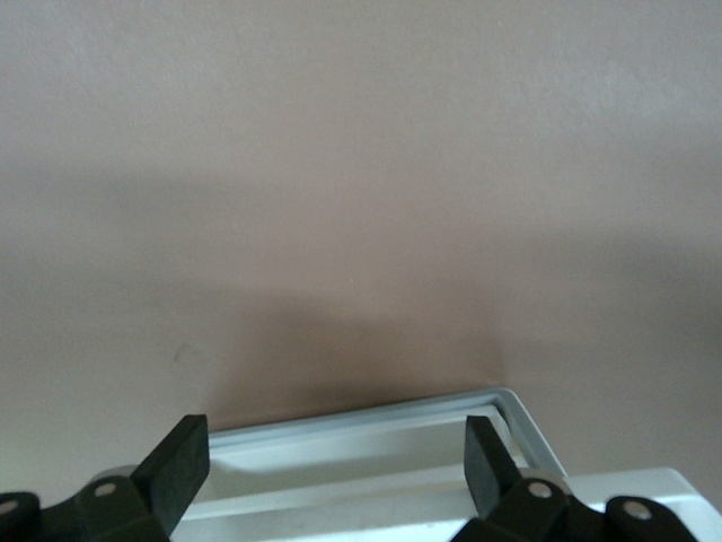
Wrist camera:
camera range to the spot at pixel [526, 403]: 371 mm
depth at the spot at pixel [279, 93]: 301 mm
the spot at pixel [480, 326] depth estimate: 351 mm
